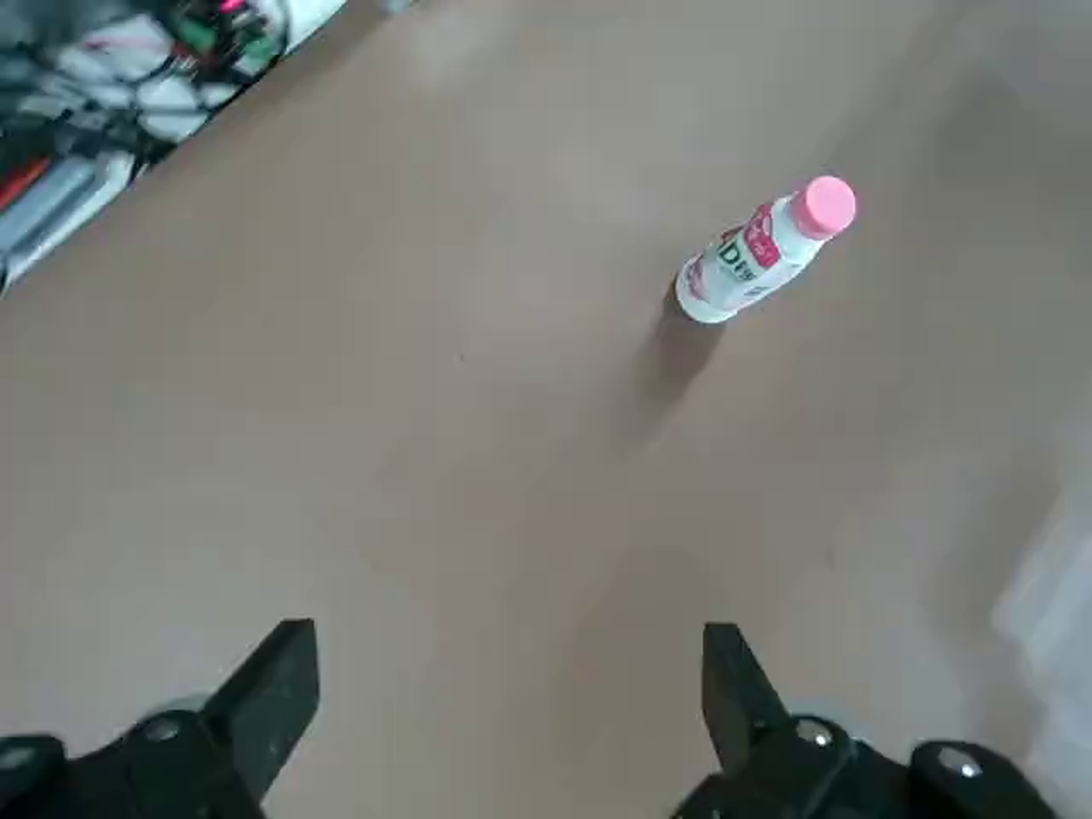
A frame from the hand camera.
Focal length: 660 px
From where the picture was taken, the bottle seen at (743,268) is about 52.4 centimeters away.
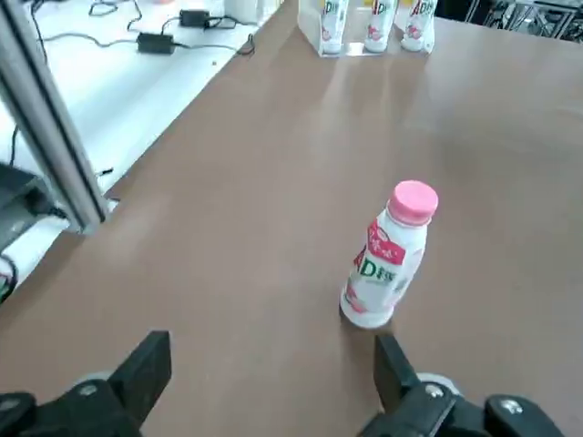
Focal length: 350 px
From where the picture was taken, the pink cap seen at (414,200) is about 30.4 centimeters away.
